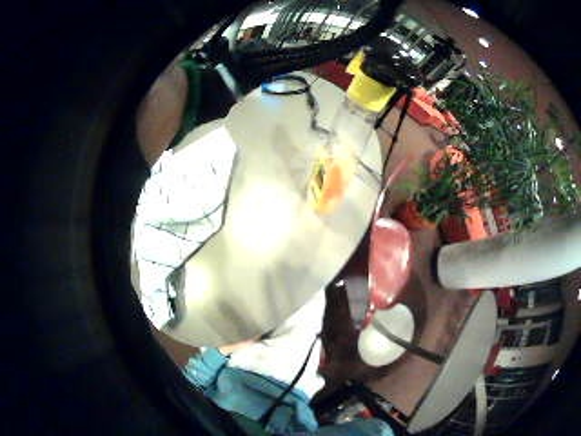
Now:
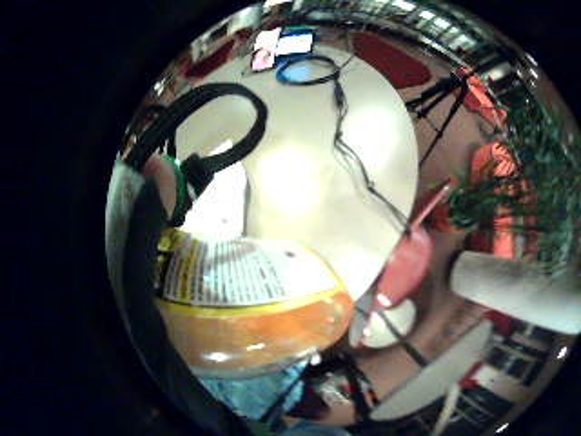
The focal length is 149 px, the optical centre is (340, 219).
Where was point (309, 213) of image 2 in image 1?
[294, 173]
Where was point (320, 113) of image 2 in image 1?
[298, 113]
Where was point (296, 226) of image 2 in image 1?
[283, 183]
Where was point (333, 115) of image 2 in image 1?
[308, 113]
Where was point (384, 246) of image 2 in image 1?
[365, 197]
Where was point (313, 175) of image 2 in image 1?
[295, 148]
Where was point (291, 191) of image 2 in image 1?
[277, 158]
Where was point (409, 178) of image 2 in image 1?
[374, 151]
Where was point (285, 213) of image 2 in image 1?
[272, 174]
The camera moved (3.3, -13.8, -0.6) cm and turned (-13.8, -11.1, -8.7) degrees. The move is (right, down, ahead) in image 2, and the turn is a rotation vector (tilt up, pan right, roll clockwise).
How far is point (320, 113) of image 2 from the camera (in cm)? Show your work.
In image 1: (298, 113)
Lens distortion: too large to triangulate
Depth by eye ≈ 24.8 cm
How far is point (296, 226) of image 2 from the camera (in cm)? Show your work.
In image 1: (283, 183)
Lens distortion: small
Corrected for the turn = (283, 183) rotated by (13.8, 11.1, 8.7) degrees = (319, 138)
Parallax in y = 138 − 226 = -88 px
Pixels from centre = 138 − 219 = -81 px
Depth = (focal length × move down − pixels from centre × move ahead) / parallax = (149 × (-13.8) − (-81) × (-0.6)) / (-88) = (-2056.2 − 48.6) / (-88) = -2104.8 / (-88) = 23.9 cm
